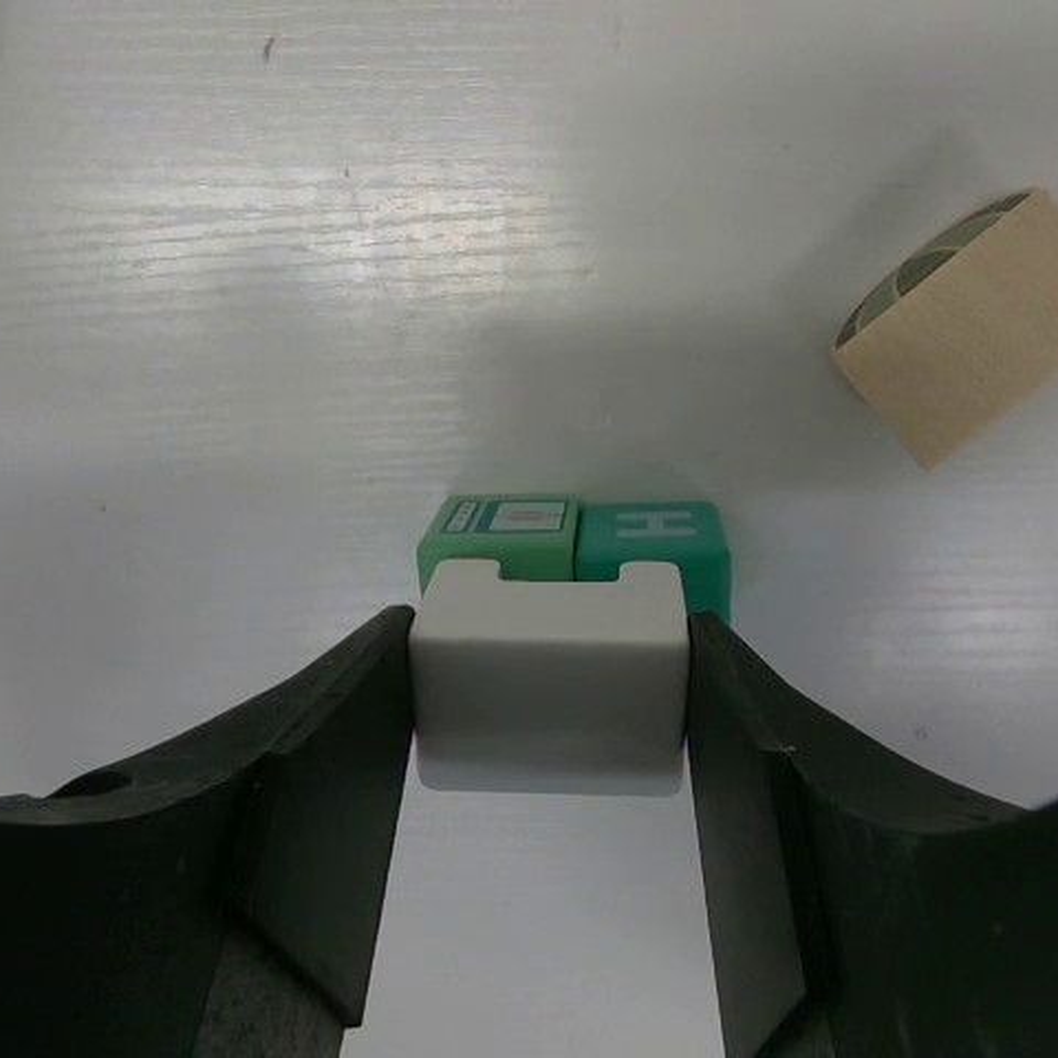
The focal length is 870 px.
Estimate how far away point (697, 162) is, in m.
0.166
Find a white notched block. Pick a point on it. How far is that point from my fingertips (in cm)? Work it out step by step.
Where the fingertips would meet: at (549, 634), depth ~ 14.9 cm
White notched block: at (547, 684), depth ~ 13.4 cm
Ahead = object depth - fingertip depth = 13.4 - 14.9 = -1.5 cm
Right of the fingertips ~ 0.0 cm
Down from the fingertips ~ 0.6 cm
Straight-line distance = sqrt(ahead**2 + right**2 + down**2) = sqrt((-1.5)**2 + 0.0**2 + 0.6**2) = 1.6 cm
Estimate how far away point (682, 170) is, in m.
0.166
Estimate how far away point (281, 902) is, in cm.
8.0
